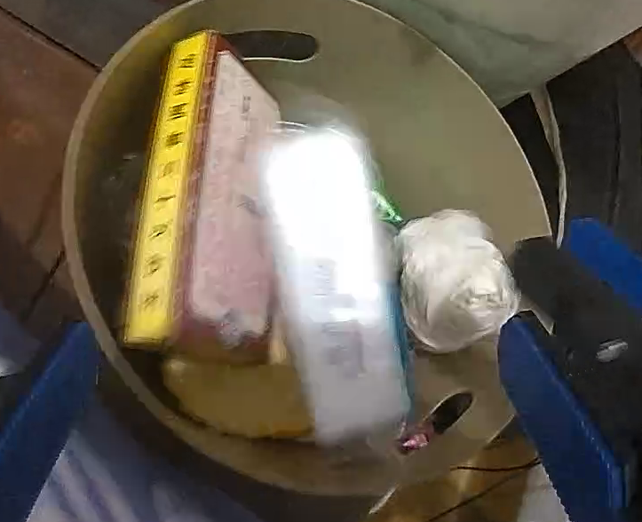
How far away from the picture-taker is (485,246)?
23.7cm

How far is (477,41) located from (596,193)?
1.549ft

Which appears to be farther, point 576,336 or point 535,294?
point 535,294

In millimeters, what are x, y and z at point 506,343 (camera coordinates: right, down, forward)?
(40, 19, 113)

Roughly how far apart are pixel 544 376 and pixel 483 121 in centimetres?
19.4

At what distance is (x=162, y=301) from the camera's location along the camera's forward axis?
163mm

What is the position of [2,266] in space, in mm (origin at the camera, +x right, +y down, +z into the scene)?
(-214, 10, 324)

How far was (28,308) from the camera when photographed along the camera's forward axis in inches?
12.81

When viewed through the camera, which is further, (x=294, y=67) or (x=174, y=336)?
(x=294, y=67)

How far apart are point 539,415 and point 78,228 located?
136 millimetres

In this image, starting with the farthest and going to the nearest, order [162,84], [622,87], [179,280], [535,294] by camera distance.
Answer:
[622,87], [162,84], [179,280], [535,294]

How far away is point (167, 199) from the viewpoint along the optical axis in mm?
174

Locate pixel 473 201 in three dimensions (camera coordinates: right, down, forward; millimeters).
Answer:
(78, -29, 270)

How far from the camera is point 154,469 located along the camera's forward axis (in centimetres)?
13.8

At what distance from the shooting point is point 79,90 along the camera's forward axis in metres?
0.377

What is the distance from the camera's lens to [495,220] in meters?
0.264

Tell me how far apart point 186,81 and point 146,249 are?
2.52 inches

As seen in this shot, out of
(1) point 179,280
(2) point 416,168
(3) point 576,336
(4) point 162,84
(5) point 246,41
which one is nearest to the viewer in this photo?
(3) point 576,336

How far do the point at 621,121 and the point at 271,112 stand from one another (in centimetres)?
72.4

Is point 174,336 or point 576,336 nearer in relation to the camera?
point 576,336

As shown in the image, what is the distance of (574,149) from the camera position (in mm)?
631

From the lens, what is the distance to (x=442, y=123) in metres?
0.268

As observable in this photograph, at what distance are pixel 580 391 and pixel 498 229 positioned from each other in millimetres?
187
